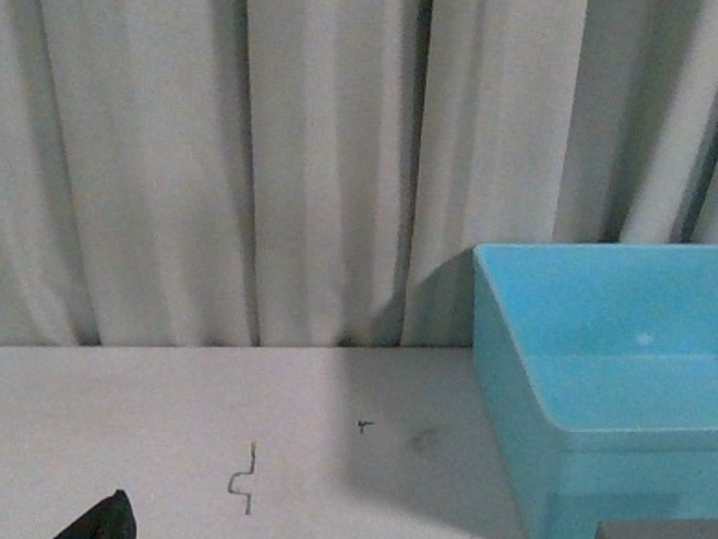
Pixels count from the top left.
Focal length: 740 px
Question: Camera distance of the spot at pixel x=454, y=497?
Answer: About 469 millimetres.

Question: Camera distance of the spot at pixel x=37, y=490?
Answer: About 469 millimetres.

Question: Camera distance of the spot at pixel x=704, y=235?
Answer: About 595 millimetres.

Question: Camera distance of the spot at pixel x=93, y=388?
Answer: About 572 millimetres.

Question: Camera distance of the spot at pixel x=26, y=530?
Answer: About 437 millimetres.

Question: Camera distance of the spot at pixel x=460, y=218?
Answer: About 568 millimetres.

